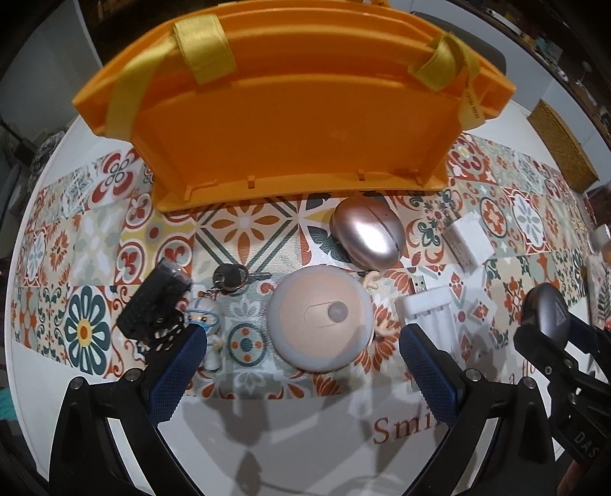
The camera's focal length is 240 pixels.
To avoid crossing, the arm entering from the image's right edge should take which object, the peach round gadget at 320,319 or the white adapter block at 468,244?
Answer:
the white adapter block
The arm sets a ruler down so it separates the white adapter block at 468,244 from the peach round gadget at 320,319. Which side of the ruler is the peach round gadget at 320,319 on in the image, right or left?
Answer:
left
